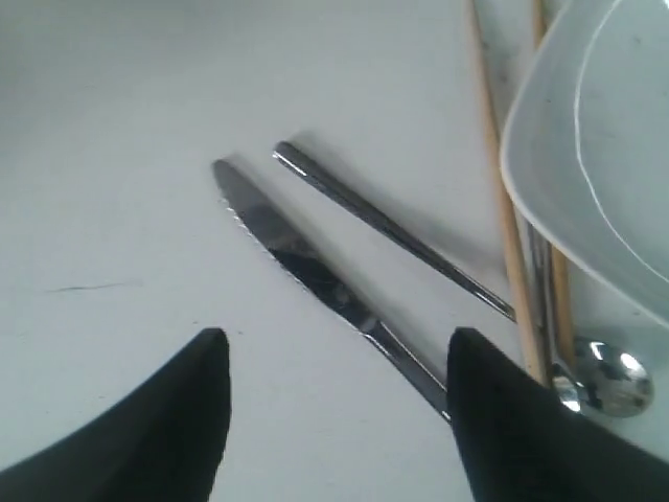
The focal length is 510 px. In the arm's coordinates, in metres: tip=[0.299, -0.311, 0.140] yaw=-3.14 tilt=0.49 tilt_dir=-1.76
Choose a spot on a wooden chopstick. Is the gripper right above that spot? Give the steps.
Wooden chopstick: pixel (533, 350)
Going straight down, the gripper lands at: (311, 330)
Error right in the picture: about 0.099 m
Error up in the picture: about -0.009 m
Picture right, in the arm's axes = (cos(yaw), sin(yaw)) = (cos(-3.14), sin(-3.14)) = (-1.000, -0.002)
Picture up, in the arm's axes = (-sin(yaw), cos(yaw)) = (0.002, -1.000)
Move = error right * picture right + error up * picture up = 0.099 * (-1.000, -0.002) + (-0.009) * (0.002, -1.000) = (-0.099, 0.009) m
Target = tip + move = (0.299, -0.311) + (-0.099, 0.009) = (0.200, -0.302) m
Distance to move = sqrt((-0.099)^2 + 0.009^2) = 0.099 m
Lined up (within 0.02 m)? 0.099 >= 0.02, so no
